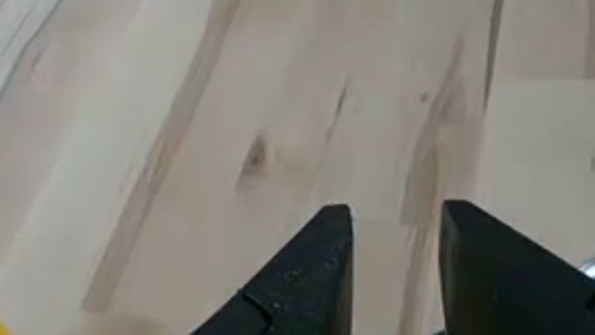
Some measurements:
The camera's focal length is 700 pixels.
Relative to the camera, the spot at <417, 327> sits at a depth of 0.215m.
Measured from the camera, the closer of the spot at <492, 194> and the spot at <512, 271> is the spot at <512, 271>.
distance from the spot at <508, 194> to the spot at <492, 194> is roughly 0.005m
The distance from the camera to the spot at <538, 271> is 0.080m.
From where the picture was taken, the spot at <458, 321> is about 0.093m away.
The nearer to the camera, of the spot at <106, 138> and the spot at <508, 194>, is the spot at <508, 194>.
